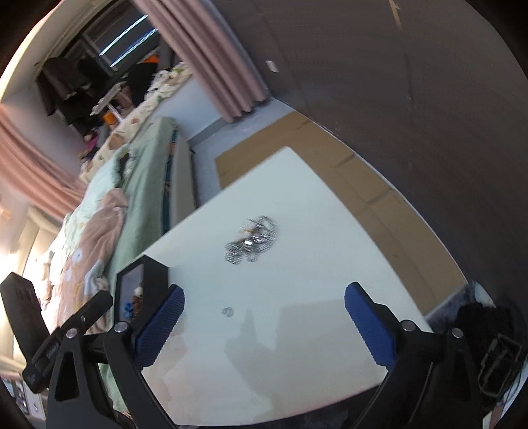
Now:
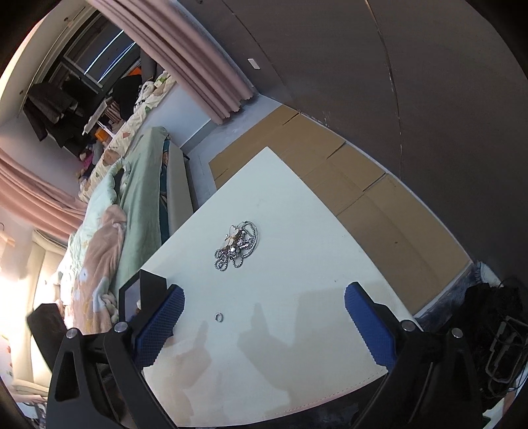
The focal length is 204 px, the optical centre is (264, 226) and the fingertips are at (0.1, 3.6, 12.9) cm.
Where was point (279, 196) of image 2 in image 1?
[300, 196]
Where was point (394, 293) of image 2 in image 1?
[408, 296]
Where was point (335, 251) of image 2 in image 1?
[354, 254]
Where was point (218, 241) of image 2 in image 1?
[230, 234]
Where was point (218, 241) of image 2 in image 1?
[231, 234]
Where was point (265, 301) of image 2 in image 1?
[279, 297]
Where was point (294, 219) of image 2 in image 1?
[314, 219]
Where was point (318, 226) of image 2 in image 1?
[339, 228]
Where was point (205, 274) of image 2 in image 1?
[214, 266]
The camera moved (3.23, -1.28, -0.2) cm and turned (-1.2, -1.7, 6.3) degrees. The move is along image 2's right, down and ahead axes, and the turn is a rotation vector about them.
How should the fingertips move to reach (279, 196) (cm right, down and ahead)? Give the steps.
Match in image 1: (300, 196)
Lens distortion: small
Corrected for the turn = (300, 196) rotated by (1.2, 1.7, -6.3) degrees = (303, 187)
Shift in x = 303 - 279 = 24 px
Pixels from centre = 303 - 264 = 39 px
Depth = (focal length · move right - pixels from centre · move ahead) / shift = (204 · 3.23 - 39 · (-0.2)) / 24 = (658.92 - (-7.8)) / 24 = 666.72 / 24 = 27.8 cm
Right of the camera ≈ 2.2 cm
Down from the camera ≈ -4.1 cm
Offset = (right, down, depth) - fingertips = (2.2, -4.1, 27.8) - (0.1, 3.6, 12.9) = (2.1, -7.7, 14.9) cm
Between the fingers? no
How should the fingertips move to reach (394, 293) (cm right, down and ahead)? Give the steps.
Match in image 1: (408, 296)
Lens distortion: too large to triangulate
Depth by eye ≈ 15.3 cm
Right of the camera ≈ 12.1 cm
Down from the camera ≈ 6.2 cm
Offset = (right, down, depth) - fingertips = (12.1, 6.2, 15.3) - (0.1, 3.6, 12.9) = (12.0, 2.6, 2.4) cm
Between the fingers? no
